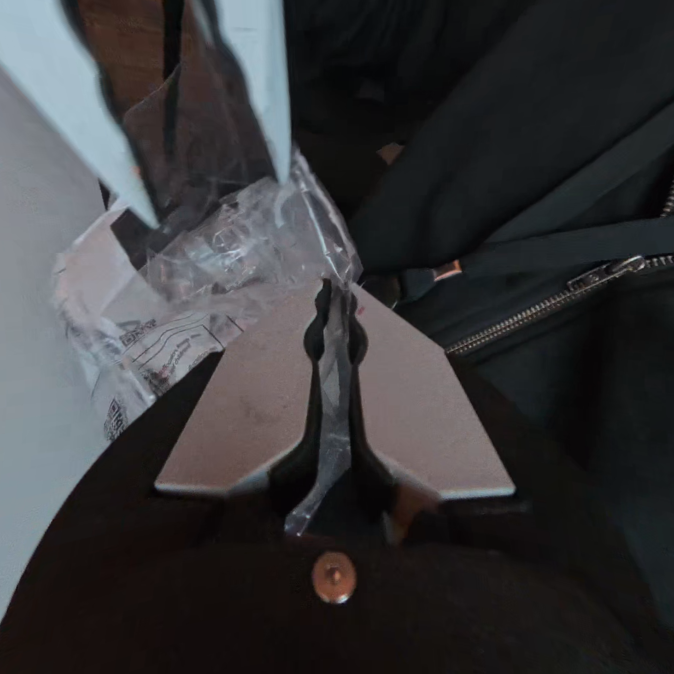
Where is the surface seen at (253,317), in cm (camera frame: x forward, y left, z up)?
(15.1, 3.4, 0.8)

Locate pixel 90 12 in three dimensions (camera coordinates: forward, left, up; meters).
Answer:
(1.244, 0.866, 1.141)

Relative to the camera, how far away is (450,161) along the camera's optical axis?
0.215 metres

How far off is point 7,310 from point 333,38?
0.295 m

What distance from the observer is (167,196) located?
0.159m

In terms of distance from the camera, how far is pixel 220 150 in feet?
0.545

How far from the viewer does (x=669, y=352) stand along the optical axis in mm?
148

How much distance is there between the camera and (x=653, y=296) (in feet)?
0.518

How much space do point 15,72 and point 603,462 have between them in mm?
237

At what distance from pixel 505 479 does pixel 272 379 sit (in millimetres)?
52

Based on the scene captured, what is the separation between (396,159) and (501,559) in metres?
0.243

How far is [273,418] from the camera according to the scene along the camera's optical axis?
0.079m

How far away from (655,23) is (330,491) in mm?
274

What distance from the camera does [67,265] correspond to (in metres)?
0.140

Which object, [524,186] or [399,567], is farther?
[524,186]

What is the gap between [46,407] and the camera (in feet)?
0.608

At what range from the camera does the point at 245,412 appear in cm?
8.0

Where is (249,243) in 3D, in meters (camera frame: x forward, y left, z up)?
(0.158, 0.037, 0.041)

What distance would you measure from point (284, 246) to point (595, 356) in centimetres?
14.7
